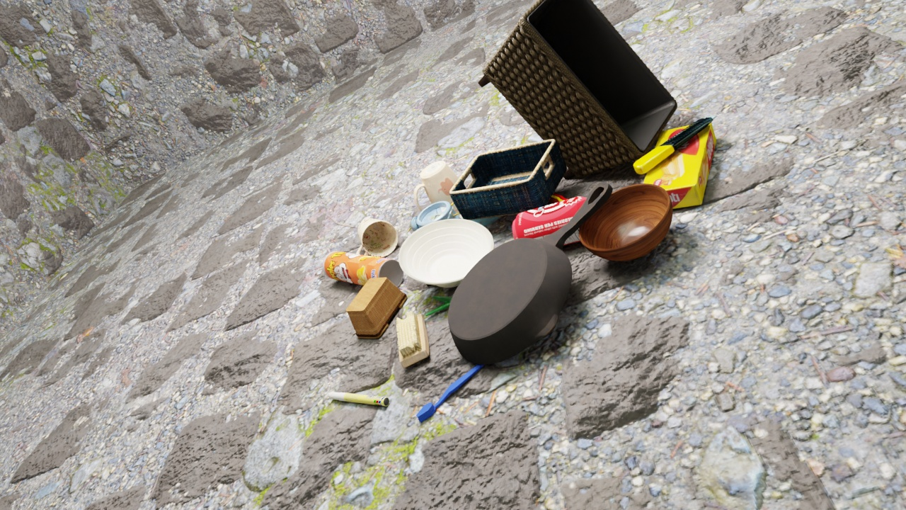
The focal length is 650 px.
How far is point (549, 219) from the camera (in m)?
1.084
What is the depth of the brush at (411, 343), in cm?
110.2
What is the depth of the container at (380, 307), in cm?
121.5
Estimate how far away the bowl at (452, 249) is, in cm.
119.4
